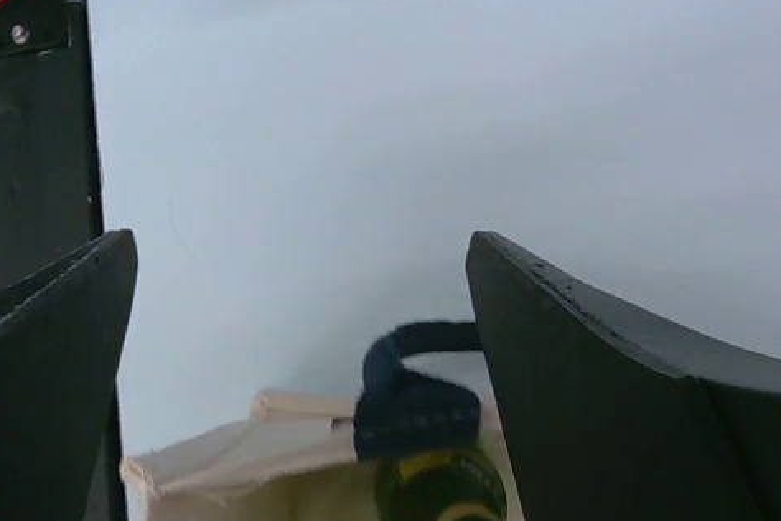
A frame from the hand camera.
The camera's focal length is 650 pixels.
### Which direction and how far sideways to align the fingertips with the navy handle at [406, 389] (mm)?
right 30

### So how far away from us is the navy handle at [406, 389] in this picture (mm)? Leave out the unit.
184

